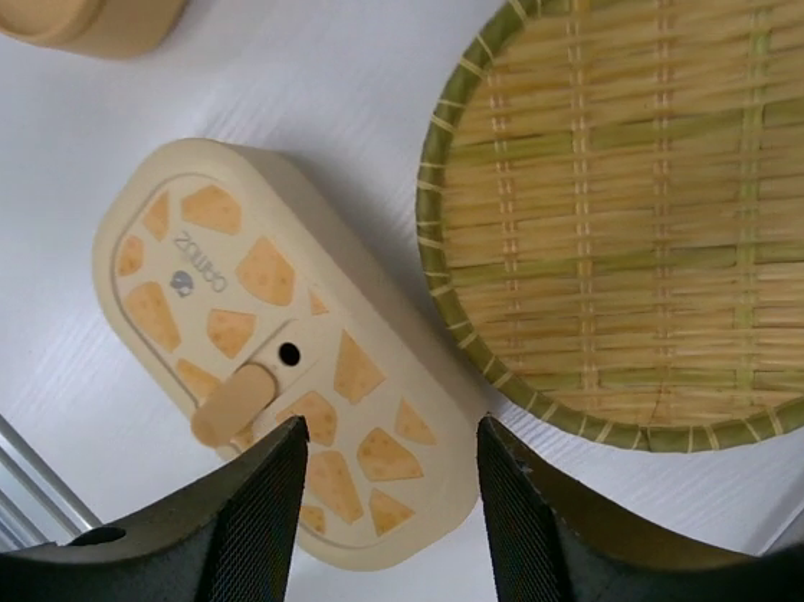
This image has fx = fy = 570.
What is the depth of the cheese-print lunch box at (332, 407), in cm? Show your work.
True size: about 18.4 cm
Endpoints: (137, 170), (439, 538)
Size in pixels = sqrt((439 - 137)^2 + (538 - 170)^2) = 476 px
Distance from the camera = focal length * true size / size in pixels = 570 * 18.4 / 476 = 22.0 cm
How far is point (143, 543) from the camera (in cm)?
6.8
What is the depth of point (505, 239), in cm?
21.7
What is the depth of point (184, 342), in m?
0.23
